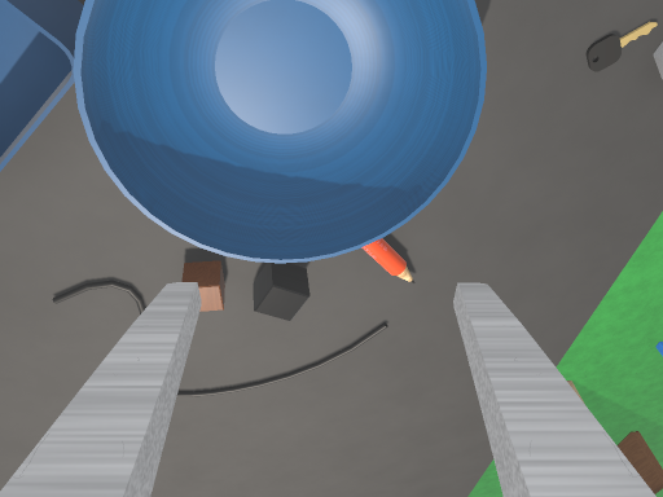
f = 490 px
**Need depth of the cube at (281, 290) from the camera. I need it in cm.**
Approximately 36.1 centimeters.

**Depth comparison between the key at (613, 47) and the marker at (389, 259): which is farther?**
The marker.

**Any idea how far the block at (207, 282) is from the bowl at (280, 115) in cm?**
Approximately 13.6 centimeters.

